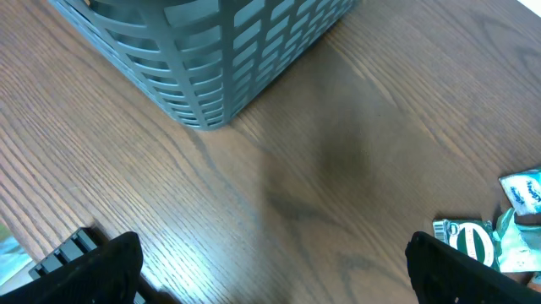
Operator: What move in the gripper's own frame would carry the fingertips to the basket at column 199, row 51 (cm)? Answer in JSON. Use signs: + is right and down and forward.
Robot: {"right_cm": -4.4, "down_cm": -5.4, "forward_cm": 10.7}
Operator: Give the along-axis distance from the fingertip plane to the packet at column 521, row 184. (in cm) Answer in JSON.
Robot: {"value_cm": 24.2}
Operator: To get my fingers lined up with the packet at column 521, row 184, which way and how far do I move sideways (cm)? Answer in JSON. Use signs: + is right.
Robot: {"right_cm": 33.7}
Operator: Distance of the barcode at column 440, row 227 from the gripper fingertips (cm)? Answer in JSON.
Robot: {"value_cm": 33.2}
